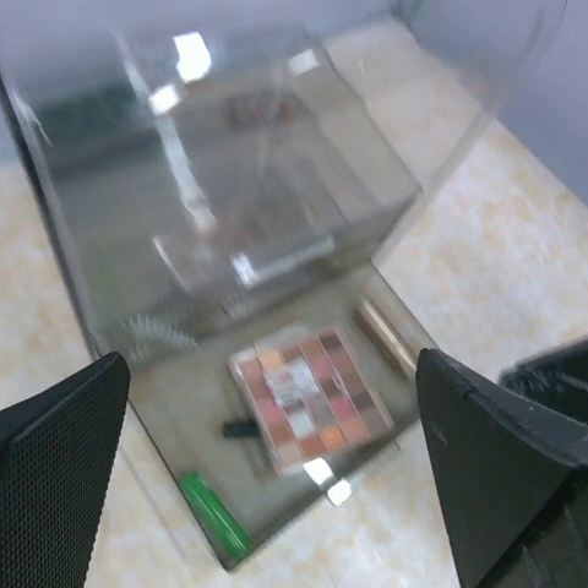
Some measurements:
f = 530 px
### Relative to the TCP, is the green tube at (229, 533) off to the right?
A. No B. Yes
A.

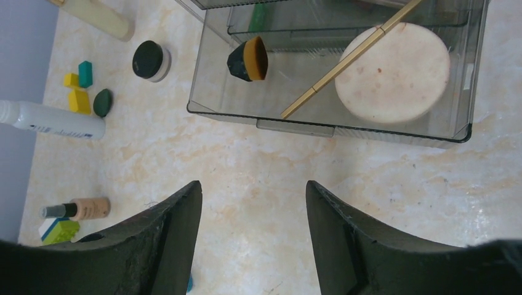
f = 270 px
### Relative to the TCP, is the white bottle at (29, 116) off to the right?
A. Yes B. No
B.

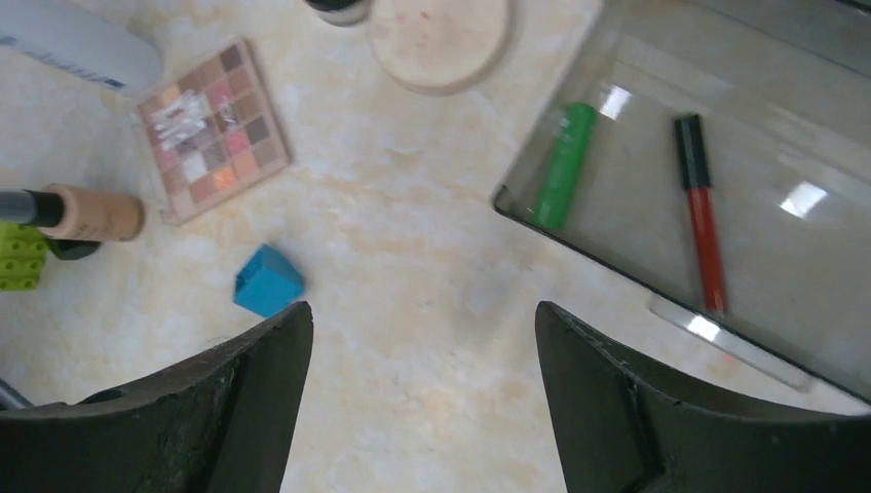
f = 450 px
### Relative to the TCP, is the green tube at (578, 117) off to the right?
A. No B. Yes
B.

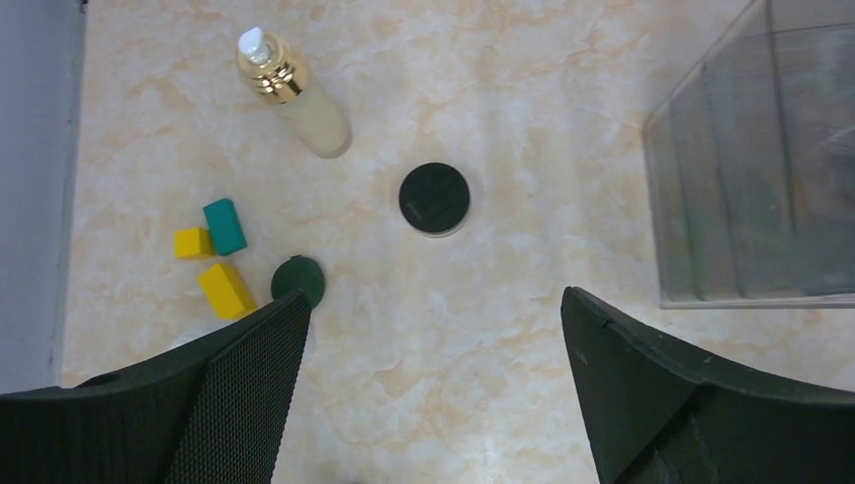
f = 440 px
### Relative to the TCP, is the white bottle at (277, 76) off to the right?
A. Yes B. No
B.

